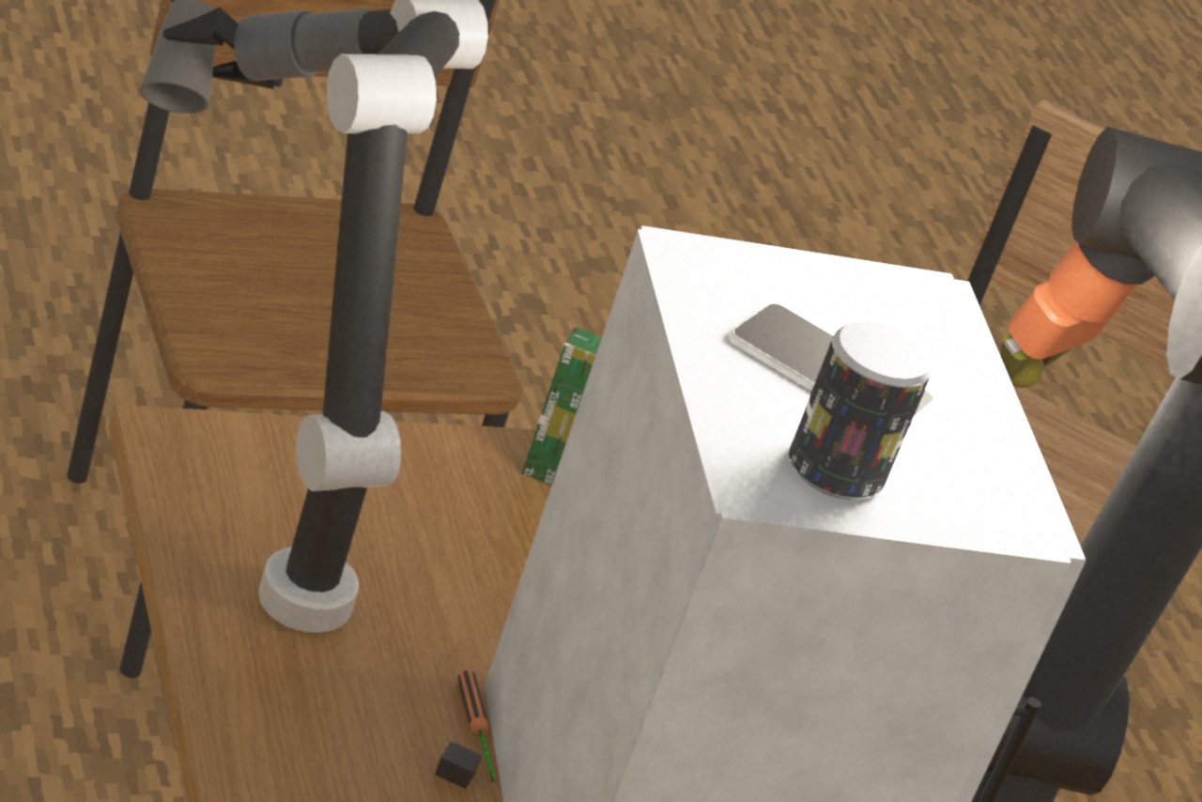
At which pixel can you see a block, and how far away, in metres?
(458,764), 2.478 metres

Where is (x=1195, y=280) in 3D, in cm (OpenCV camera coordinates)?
(43.7, -8.9, 217.0)

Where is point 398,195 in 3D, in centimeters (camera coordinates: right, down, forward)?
(-16.8, -17.0, 245.2)

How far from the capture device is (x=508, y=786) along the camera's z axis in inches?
97.59

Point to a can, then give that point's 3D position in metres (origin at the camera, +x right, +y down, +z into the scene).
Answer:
[860,409], at (0.181, 0.006, 2.059)

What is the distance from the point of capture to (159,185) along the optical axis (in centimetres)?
459.5

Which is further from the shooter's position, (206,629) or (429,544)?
(429,544)

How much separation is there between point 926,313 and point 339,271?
49.3 cm

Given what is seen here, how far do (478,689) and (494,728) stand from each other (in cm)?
4.1

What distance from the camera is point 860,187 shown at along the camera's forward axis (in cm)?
520.9

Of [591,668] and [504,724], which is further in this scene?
[504,724]

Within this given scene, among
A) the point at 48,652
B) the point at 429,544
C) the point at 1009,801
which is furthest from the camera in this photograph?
the point at 48,652

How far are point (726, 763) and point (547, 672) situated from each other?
0.846 feet

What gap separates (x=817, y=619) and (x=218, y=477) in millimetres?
801

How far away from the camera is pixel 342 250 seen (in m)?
2.460

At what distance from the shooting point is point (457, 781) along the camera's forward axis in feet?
8.155

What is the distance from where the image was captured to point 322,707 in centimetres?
252.0

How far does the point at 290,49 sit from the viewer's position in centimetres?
272.1

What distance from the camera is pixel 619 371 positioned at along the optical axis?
91.61 inches
